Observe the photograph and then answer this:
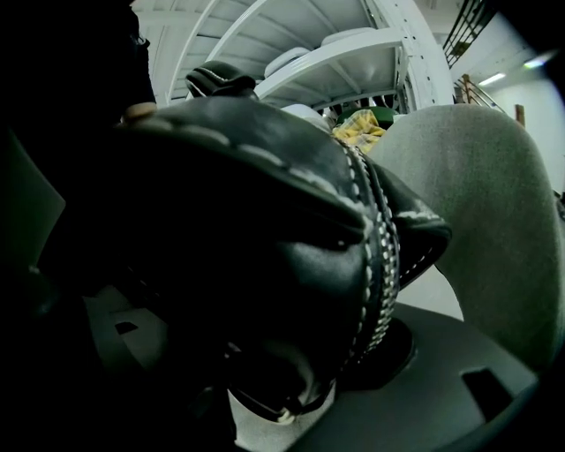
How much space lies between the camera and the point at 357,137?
0.376 metres

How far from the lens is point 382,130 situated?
13.60 inches

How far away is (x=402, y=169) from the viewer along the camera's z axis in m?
0.193

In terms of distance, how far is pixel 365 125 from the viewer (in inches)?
14.15

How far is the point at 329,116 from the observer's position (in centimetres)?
82.0

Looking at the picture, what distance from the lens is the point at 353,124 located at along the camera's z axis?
38.3 centimetres

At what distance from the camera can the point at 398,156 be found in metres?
0.191

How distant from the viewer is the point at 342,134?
1.334 ft

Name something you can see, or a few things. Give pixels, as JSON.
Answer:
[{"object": "bag", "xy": [265, 239]}]
